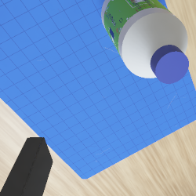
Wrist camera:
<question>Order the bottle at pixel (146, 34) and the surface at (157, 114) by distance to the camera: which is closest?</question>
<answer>The bottle at pixel (146, 34).</answer>
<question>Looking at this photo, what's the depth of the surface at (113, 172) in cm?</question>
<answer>49.1 centimeters.</answer>
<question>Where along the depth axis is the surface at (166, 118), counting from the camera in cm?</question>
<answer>44.5 centimeters.</answer>
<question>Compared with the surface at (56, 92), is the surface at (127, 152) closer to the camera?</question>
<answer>No.</answer>
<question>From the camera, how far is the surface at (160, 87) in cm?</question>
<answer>40.9 centimeters.</answer>
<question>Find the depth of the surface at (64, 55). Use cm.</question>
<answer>35.8 centimeters.</answer>
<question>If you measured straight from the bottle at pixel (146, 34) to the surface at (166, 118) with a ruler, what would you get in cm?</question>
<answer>22.8 centimeters.</answer>
